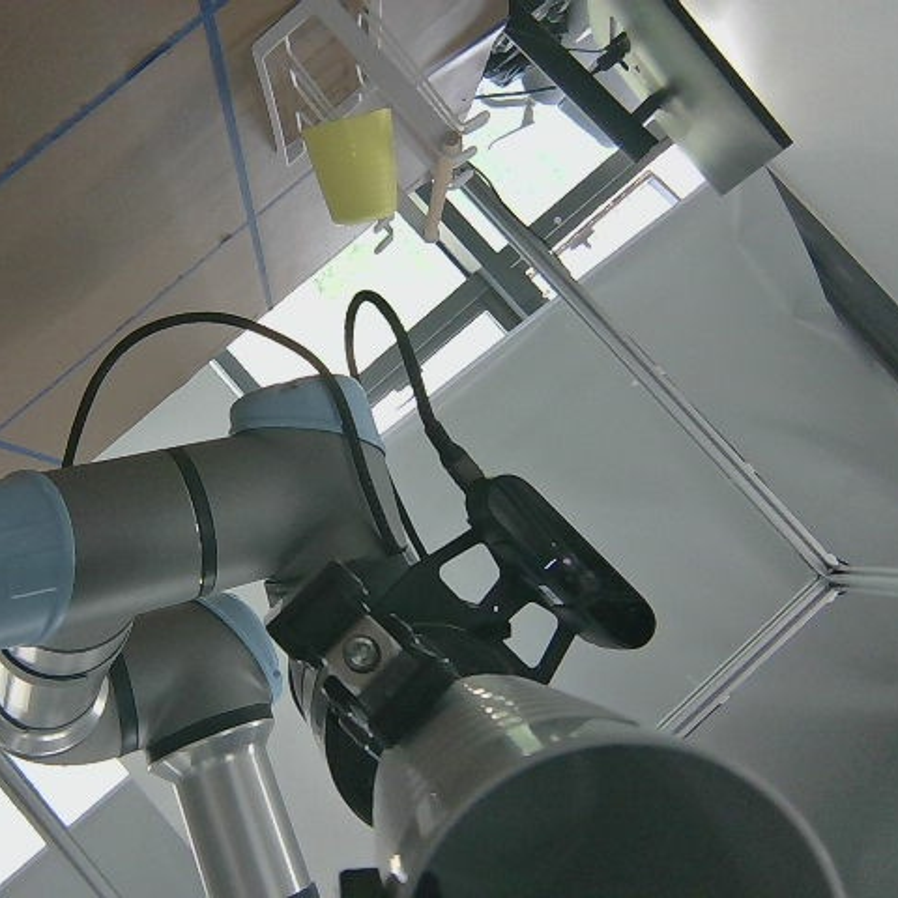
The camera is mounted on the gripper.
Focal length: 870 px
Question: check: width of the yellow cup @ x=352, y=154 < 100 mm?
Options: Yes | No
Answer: Yes

